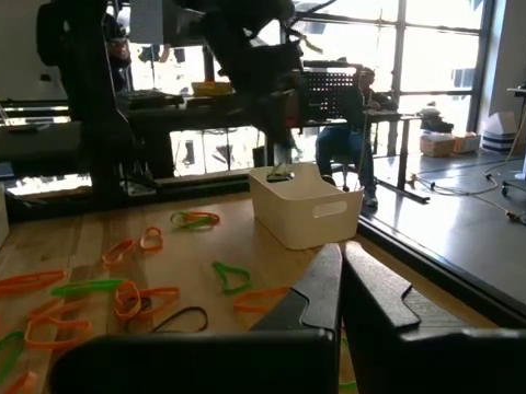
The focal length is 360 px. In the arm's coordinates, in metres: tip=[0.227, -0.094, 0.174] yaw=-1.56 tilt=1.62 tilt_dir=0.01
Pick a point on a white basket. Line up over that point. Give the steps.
White basket: at (307, 212)
Spot straight below the gripper: below the picture
Gap right in the picture ≈ -0.013 m
Gap up in the picture ≈ 0.373 m
Picture right, in the arm's axes = (cos(yaw), sin(yaw)) = (cos(-1.56), sin(-1.56)) = (0.011, -1.000)
Picture up, in the arm's axes = (-sin(yaw), cos(yaw)) = (1.000, 0.011)
Move = gap right * picture right + gap up * picture up = -0.013 * (0.011, -1.000) + 0.373 * (1.000, 0.011) = (0.373, 0.017) m
Goal = tip + move = (0.227, -0.094) + (0.373, 0.017) = (0.600, -0.077) m
Length of the move = sqrt(0.373^2 + 0.017^2) = 0.373 m
Lined up already (within 0.02 m)? 0.373 >= 0.02, so no
